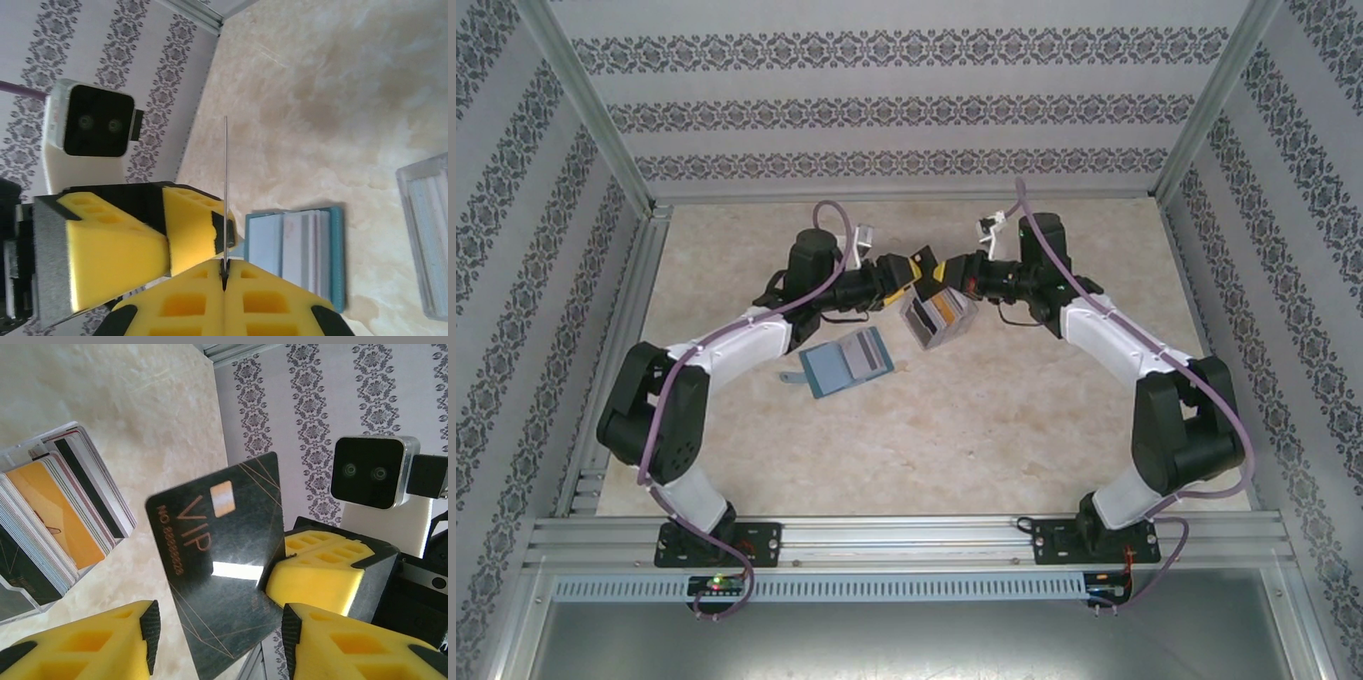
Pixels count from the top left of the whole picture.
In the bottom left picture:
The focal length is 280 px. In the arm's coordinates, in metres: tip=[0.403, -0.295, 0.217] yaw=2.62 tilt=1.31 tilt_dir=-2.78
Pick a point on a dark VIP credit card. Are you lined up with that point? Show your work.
Dark VIP credit card: at (217, 533)
Spot straight below the gripper: (193, 614)
Gap right in the image ≈ -0.009 m, ignoring height (the point only appears right of the landing spot because of the viewpoint)
Gap up in the image ≈ 0.027 m
Image right, in the arm's axes = (cos(yaw), sin(yaw)) = (cos(2.62), sin(2.62)) = (-0.867, 0.498)
Image up, in the arm's axes = (-sin(yaw), cos(yaw)) = (-0.498, -0.867)
Move = gap right × image right + gap up × image up = -0.009 × (-0.867, 0.498) + 0.027 × (-0.498, -0.867) = (-0.006, -0.028) m
New position = tip + move = (0.403, -0.295) + (-0.006, -0.028) = (0.397, -0.323) m
Length of the move = √((-0.006)² + (-0.028)²) = 0.029 m
Lined up (within 0.02 m)? 0.029 ≥ 0.02, so no
